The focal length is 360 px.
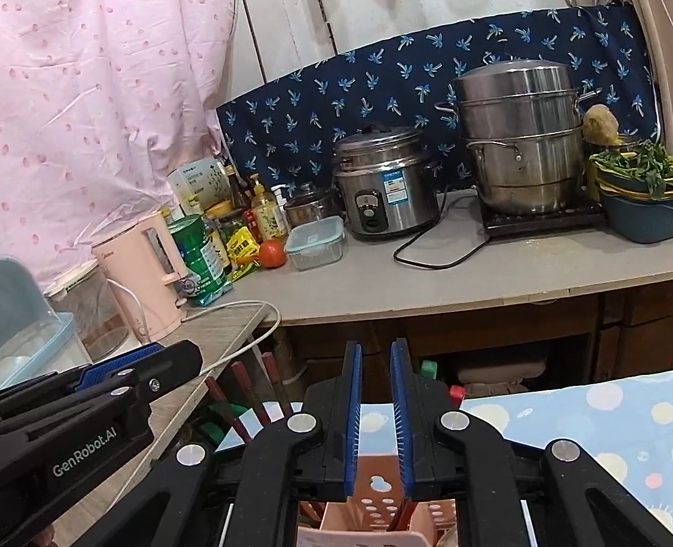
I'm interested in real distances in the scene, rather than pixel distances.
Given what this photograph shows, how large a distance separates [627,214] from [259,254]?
0.89m

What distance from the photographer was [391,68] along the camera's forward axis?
93.0 centimetres

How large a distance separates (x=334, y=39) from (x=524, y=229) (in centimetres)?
88.3

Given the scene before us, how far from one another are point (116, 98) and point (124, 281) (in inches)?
21.90

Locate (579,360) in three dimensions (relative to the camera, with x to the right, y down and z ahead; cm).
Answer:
(62.1, 23.3, 75.5)

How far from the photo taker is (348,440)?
0.08 m

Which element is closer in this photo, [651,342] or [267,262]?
[651,342]

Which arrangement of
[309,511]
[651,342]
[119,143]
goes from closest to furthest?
[309,511] → [651,342] → [119,143]

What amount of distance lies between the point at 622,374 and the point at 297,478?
0.94 m

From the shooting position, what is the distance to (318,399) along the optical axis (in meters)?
0.09

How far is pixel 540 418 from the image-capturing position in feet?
1.13

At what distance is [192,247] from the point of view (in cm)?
80.9

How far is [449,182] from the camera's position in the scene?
42.29 inches

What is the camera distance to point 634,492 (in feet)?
0.67

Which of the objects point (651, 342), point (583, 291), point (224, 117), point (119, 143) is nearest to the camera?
point (583, 291)

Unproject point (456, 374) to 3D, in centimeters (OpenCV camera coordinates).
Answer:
(36.6, 31.4, 103.6)

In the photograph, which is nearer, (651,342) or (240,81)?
(651,342)

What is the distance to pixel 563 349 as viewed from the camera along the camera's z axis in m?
0.89

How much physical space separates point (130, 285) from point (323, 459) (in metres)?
0.71

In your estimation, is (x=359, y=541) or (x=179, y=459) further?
(x=359, y=541)

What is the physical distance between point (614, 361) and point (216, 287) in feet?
3.31

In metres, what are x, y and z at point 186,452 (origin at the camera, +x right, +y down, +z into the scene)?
(-0.035, 0.040, 0.069)

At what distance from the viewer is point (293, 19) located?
3.373ft
